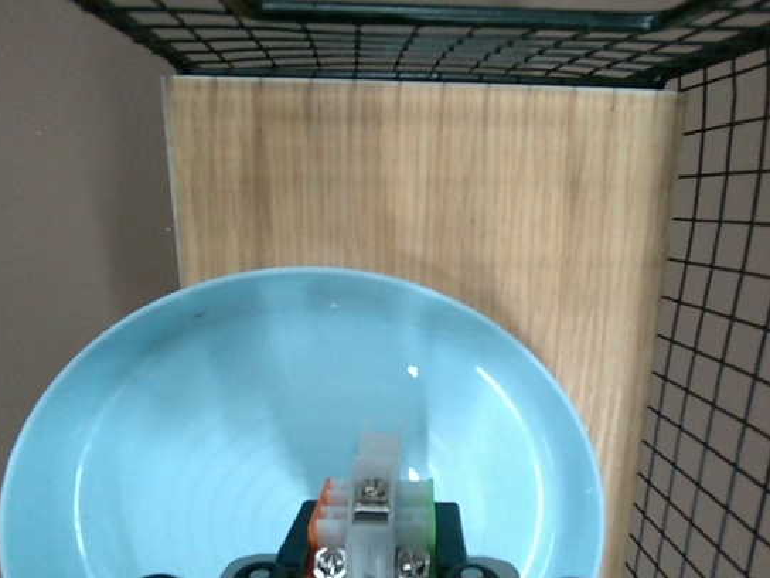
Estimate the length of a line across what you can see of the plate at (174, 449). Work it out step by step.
Actual size ≈ 15.9 cm
Edges: (8, 467), (575, 414)
Size in pixels = √((575 − 8)² + (467 − 414)²) = 569 px
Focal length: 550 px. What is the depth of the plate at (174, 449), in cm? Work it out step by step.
Depth = focal length × actual size ÷ size in pixels = 550 × 15.9 ÷ 569 = 15.4 cm
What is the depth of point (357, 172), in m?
0.16
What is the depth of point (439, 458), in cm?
17.6
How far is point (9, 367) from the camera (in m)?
0.32
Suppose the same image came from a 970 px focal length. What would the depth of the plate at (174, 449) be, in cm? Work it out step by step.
Depth = focal length × actual size ÷ size in pixels = 970 × 15.9 ÷ 569 = 27.1 cm
